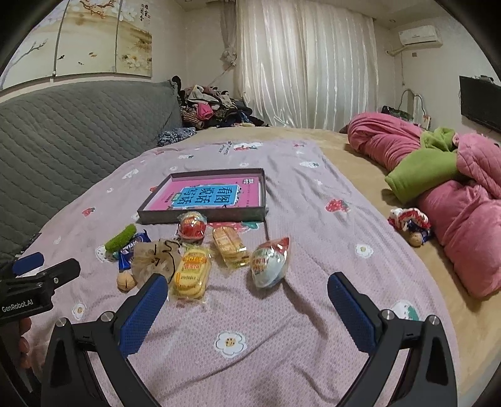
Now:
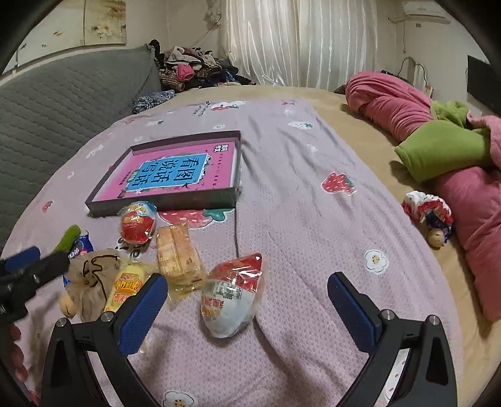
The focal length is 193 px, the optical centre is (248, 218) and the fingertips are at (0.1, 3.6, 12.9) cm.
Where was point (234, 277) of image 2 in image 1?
[273, 246]
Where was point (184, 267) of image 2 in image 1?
[238, 248]
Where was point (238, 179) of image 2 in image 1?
[264, 202]
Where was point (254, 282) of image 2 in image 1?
[285, 250]
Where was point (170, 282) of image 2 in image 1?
[226, 258]
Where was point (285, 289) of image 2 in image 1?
[302, 265]
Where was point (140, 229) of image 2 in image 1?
[197, 229]
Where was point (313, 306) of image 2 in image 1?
[321, 274]
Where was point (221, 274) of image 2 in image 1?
[265, 246]
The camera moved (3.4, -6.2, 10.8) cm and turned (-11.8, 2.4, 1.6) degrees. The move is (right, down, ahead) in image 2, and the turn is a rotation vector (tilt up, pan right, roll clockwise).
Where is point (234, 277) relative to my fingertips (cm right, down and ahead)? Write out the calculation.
In image 1: (273, 246)
Lens distortion: small
Corrected for the turn = (273, 246) rotated by (11.8, -2.4, -1.6) degrees = (265, 205)
Shift in y = 205 - 277 = -72 px
Pixels from centre = 205 - 218 = -13 px
Depth = (focal length * move down - pixels from centre * move ahead) / shift = (193 * (-6.2) - (-13) * 10.8) / (-72) = (-1196.6 - (-140.4)) / (-72) = -1056.2 / (-72) = 14.7 cm
Right of the camera = (x - centre x) * depth / focal length = (234 - 248) * 14.7 / 193 = -1.1 cm
Down from the camera = (y - centre y) * depth / focal length = (277 - 218) * 14.7 / 193 = 4.5 cm
Offset = (right, down, depth) - fingertips = (-1.1, 4.5, 14.7) - (0.1, 3.6, 12.9) = (-1.2, 0.9, 1.8) cm
Between the fingers? maybe
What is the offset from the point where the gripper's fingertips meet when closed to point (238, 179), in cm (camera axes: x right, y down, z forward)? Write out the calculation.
In image 1: (264, 202)
Lens distortion: small
Corrected for the turn = (264, 202) rotated by (11.8, -2.4, -1.6) degrees = (255, 160)
Shift in y = 160 - 179 = -19 px
Pixels from centre = 160 - 218 = -58 px
Depth = (focal length * move down - pixels from centre * move ahead) / shift = (193 * (-6.2) - (-58) * 10.8) / (-19) = (-1196.6 - (-626.4)) / (-19) = -570.2 / (-19) = 30.0 cm
Right of the camera ≈ -1.6 cm
Down from the camera ≈ -6.3 cm
Offset = (right, down, depth) - fingertips = (-1.6, -6.3, 30.0) - (0.1, 3.6, 12.9) = (-1.7, -9.9, 17.1) cm
Between the fingers? no
